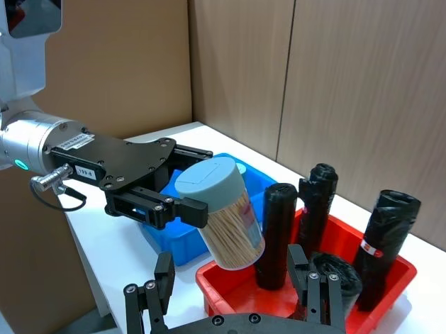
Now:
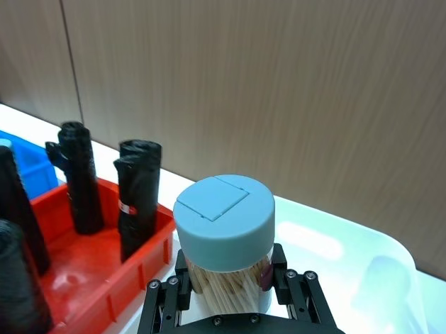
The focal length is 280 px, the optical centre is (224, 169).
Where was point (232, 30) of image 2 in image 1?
out of view
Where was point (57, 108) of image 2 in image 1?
[255, 134]
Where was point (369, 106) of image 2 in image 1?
out of view
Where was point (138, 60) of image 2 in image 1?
[358, 103]
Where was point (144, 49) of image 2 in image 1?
[369, 94]
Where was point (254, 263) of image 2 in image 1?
on the gripper
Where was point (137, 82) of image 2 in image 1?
[350, 122]
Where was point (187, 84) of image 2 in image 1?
[414, 130]
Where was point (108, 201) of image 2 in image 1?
[328, 234]
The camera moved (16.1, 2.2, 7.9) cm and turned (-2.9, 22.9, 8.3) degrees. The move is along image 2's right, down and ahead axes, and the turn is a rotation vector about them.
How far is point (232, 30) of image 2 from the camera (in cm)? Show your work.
Same point in image 1: out of view, so can't triangulate
Estimated depth ≈ 38.6 cm
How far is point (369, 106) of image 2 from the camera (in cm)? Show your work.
Same point in image 1: out of view, so can't triangulate
Estimated depth ≈ 34.5 cm
